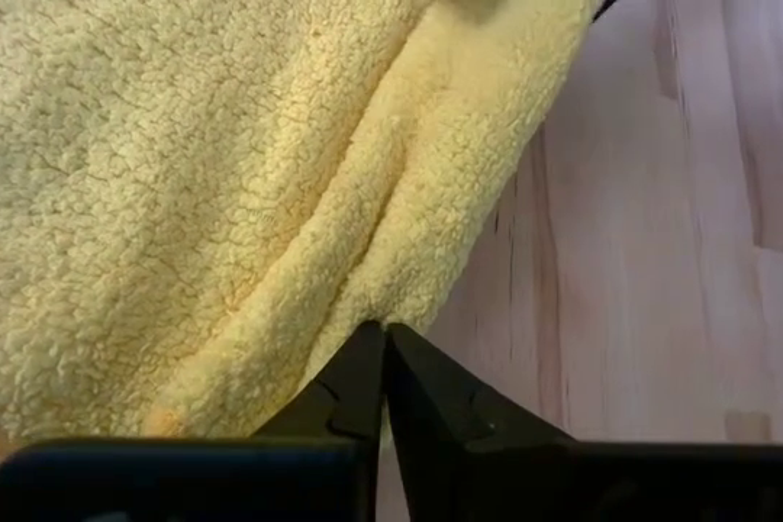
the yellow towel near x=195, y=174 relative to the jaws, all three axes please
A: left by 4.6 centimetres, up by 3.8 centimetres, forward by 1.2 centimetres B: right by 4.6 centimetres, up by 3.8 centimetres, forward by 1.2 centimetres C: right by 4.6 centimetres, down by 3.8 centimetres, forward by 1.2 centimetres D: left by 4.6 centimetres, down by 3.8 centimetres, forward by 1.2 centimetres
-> A
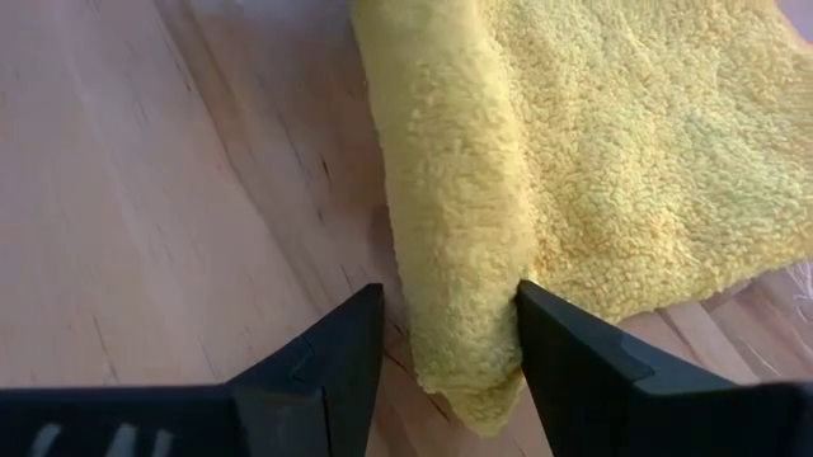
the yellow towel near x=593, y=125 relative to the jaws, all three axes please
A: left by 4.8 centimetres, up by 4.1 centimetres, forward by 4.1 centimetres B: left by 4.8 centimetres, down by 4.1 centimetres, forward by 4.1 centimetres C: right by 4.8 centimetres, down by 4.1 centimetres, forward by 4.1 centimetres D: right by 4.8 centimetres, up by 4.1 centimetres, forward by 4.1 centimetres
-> D
